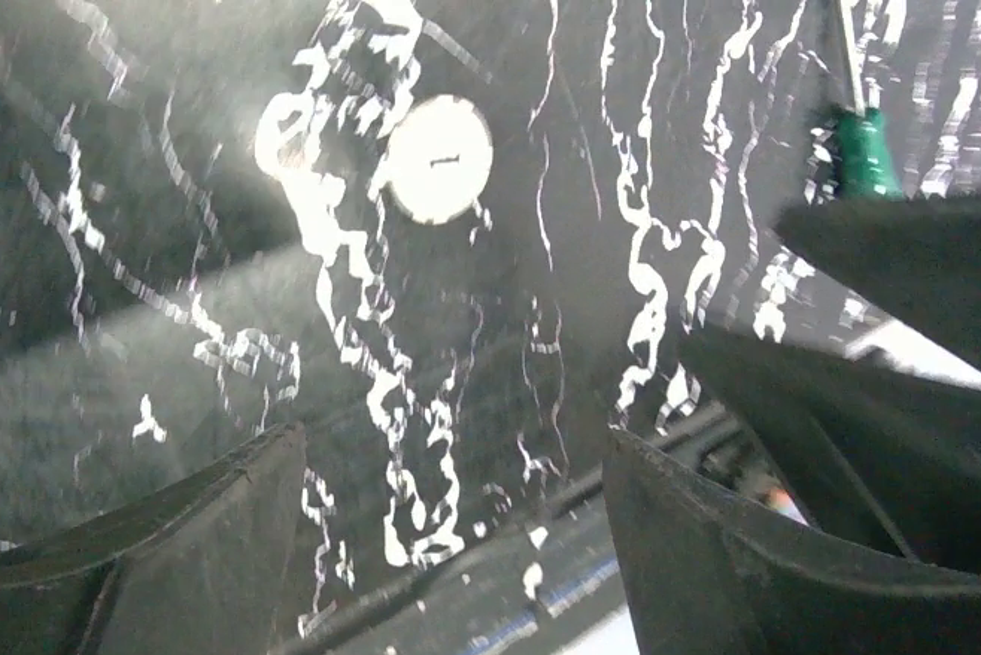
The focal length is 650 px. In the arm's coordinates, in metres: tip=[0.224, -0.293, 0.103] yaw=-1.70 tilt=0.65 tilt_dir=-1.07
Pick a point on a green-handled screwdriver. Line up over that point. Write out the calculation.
Green-handled screwdriver: pixel (869, 179)
Spot straight below the gripper: (313, 305)
Offset right in the image: about 0.299 m
Offset up in the image: about 0.010 m
Image right, in the arm's axes = (cos(yaw), sin(yaw)) = (cos(-1.70), sin(-1.70)) = (-0.129, -0.992)
Image up, in the arm's axes = (-sin(yaw), cos(yaw)) = (0.992, -0.129)
Move = offset right * image right + offset up * image up = 0.299 * (-0.129, -0.992) + 0.010 * (0.992, -0.129) = (-0.029, -0.298) m
Goal = tip + move = (0.224, -0.293) + (-0.029, -0.298) = (0.195, -0.591) m
Length of the move = sqrt((-0.029)^2 + (-0.298)^2) = 0.299 m
Already lined up (within 0.02 m)? 0.299 >= 0.02, so no
